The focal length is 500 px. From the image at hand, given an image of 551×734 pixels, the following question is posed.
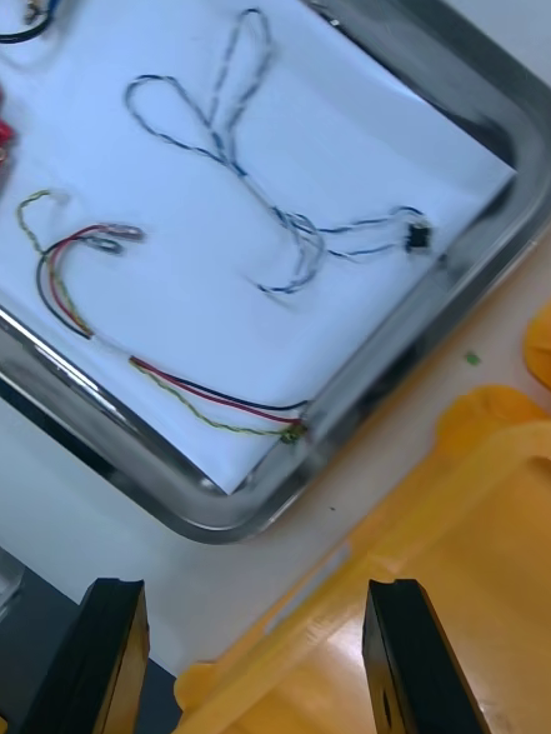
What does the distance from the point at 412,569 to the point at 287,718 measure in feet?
0.460

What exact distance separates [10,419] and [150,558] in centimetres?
12.1

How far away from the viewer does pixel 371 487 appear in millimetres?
273

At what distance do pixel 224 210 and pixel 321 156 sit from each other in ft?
0.171

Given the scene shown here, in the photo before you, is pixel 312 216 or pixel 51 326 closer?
pixel 312 216

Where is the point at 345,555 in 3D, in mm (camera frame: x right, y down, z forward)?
(37, 99, 262)

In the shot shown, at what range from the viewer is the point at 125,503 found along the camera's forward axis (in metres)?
0.298

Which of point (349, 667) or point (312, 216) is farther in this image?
point (349, 667)

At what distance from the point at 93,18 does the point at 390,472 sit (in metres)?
0.268

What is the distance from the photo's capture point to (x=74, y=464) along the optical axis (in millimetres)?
295

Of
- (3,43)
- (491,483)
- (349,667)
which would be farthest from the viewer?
(349,667)

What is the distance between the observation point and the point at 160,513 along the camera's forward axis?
0.842ft

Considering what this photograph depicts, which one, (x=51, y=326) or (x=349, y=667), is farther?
(x=349, y=667)

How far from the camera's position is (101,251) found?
251 mm

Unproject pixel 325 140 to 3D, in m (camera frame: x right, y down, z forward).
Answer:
(0.023, -0.103, 0.223)

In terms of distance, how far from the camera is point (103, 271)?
0.254 metres

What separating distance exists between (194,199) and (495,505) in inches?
8.66

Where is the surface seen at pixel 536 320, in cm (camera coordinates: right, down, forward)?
(12.3, -2.2, 23.5)

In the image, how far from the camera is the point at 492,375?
248mm

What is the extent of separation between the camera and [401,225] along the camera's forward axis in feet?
0.747

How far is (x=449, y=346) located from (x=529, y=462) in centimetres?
7.4

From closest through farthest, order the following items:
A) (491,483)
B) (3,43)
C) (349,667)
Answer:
(491,483) < (3,43) < (349,667)

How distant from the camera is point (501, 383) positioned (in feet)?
0.814
